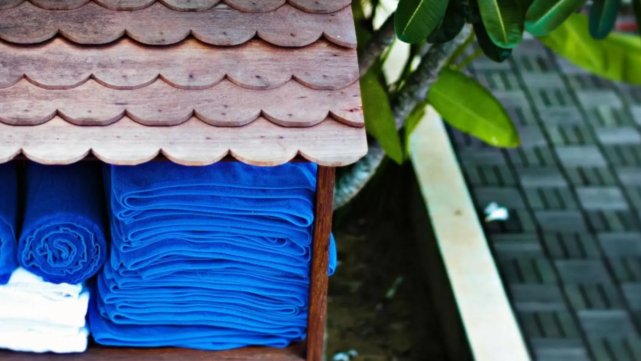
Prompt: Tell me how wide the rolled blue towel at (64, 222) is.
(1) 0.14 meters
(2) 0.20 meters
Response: (1) 0.14 meters

